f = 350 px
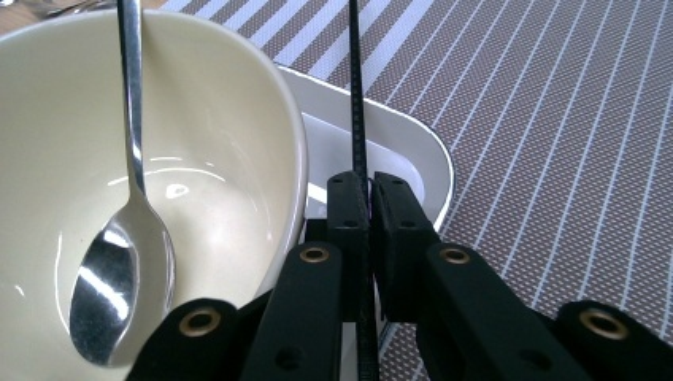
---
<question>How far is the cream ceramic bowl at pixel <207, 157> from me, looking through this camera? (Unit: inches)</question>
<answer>5.4 in</answer>
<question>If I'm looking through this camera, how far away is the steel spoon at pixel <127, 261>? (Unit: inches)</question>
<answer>4.2 in</answer>
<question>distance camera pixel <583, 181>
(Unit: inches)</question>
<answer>5.7 in</answer>
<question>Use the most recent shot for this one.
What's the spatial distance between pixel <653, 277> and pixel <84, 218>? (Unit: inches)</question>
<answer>8.4 in</answer>
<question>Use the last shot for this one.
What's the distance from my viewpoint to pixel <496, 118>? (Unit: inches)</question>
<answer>6.4 in</answer>
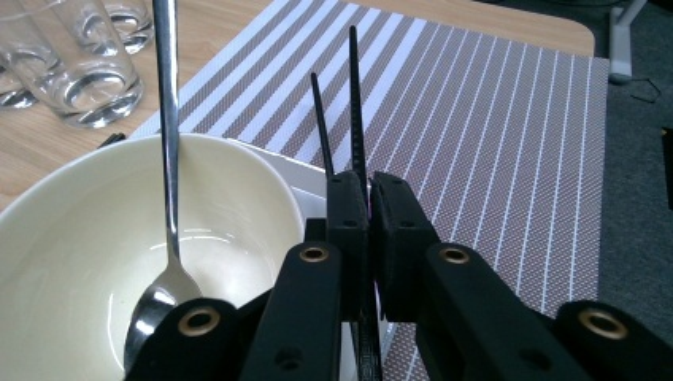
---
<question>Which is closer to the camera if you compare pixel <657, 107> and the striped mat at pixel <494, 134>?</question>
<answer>the striped mat at pixel <494, 134></answer>
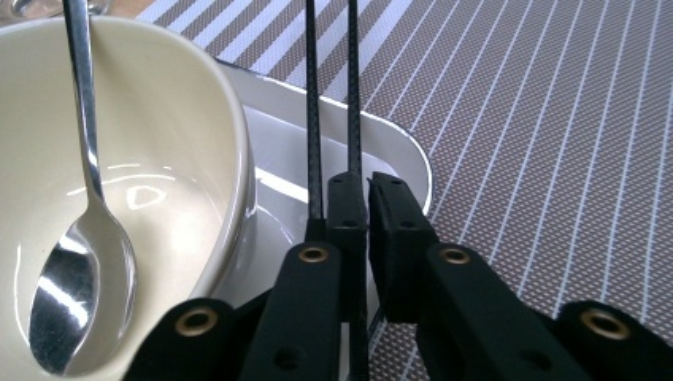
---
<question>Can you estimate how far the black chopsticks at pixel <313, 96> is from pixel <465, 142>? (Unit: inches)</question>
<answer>2.8 in</answer>
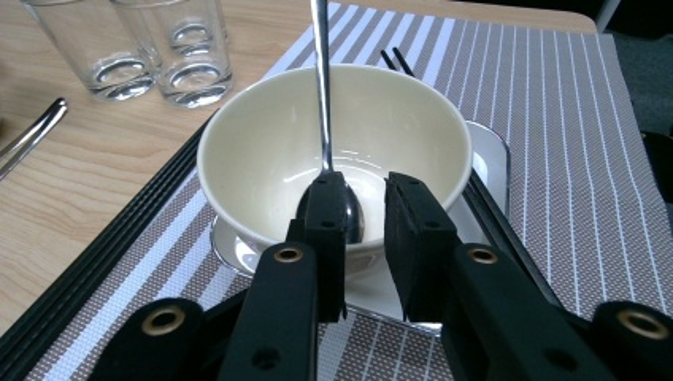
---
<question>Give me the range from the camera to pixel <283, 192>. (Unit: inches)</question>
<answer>8.0 in</answer>
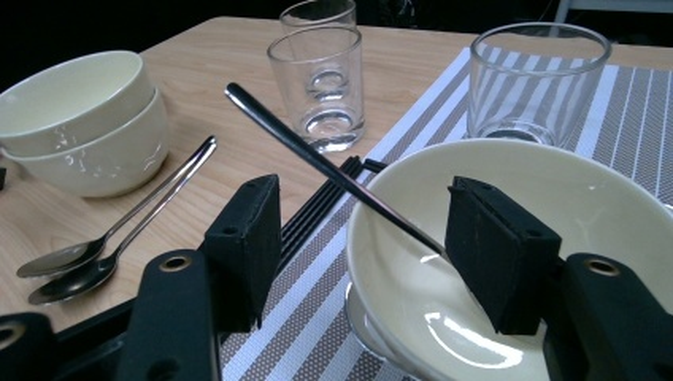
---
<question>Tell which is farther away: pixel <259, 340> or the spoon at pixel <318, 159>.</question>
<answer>pixel <259, 340></answer>
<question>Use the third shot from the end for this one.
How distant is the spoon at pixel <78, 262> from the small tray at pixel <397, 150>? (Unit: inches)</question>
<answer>4.7 in</answer>
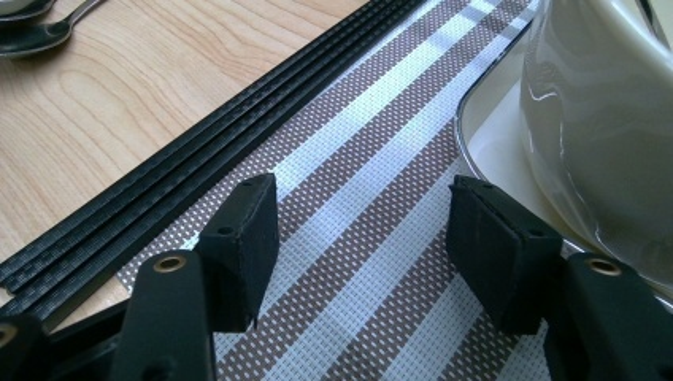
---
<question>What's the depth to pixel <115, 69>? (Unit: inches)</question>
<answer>5.8 in</answer>
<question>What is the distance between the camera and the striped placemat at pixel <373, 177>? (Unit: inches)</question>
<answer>4.7 in</answer>
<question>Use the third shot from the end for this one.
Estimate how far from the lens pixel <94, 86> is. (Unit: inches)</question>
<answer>11.5 in</answer>
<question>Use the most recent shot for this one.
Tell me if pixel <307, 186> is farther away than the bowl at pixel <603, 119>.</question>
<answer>yes</answer>
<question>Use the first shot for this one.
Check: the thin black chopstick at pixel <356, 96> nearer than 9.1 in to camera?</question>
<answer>yes</answer>
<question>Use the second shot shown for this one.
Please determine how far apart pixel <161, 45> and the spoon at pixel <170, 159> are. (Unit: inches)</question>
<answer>1.8 in</answer>
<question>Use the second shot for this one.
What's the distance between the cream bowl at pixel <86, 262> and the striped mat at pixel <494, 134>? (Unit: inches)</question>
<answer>9.8 in</answer>
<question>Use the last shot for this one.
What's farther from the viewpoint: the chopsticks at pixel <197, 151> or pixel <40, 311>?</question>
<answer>the chopsticks at pixel <197, 151></answer>
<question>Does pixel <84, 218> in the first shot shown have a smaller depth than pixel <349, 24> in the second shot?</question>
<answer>yes</answer>
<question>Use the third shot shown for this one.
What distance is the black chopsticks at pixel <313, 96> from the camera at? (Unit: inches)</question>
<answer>5.7 in</answer>
